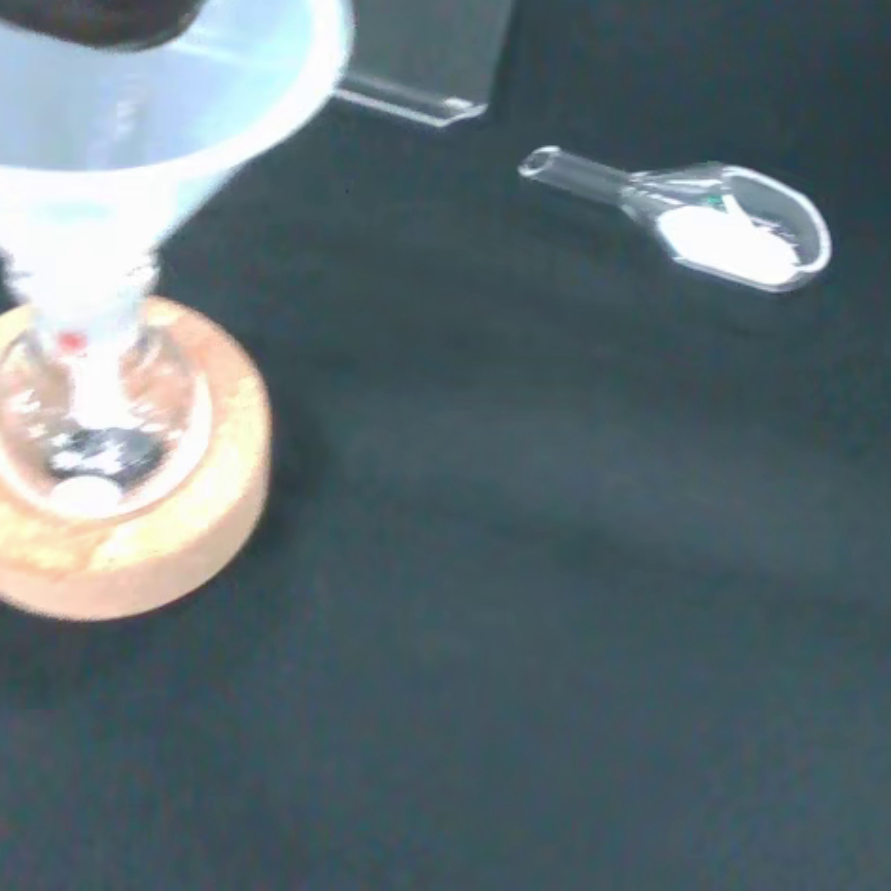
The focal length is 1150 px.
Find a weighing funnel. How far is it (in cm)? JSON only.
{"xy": [723, 222], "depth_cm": 39.6}
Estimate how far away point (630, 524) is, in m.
0.339
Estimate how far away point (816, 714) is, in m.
0.325
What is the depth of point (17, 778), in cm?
26.8
